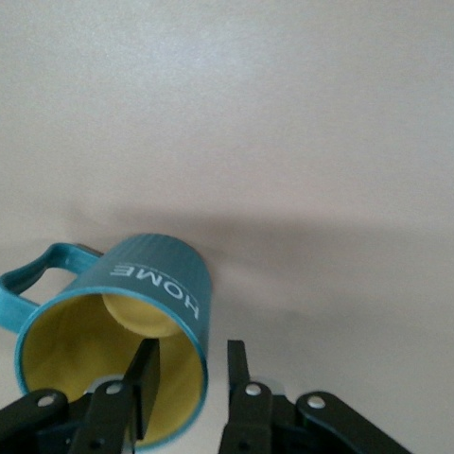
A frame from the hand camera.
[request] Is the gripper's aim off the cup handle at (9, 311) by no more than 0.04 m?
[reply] no
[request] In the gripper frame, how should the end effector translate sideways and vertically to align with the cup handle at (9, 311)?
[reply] Move the gripper 0.085 m to the left and 0.021 m up.
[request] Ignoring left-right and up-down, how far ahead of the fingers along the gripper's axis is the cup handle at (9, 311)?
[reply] 0.005 m ahead.
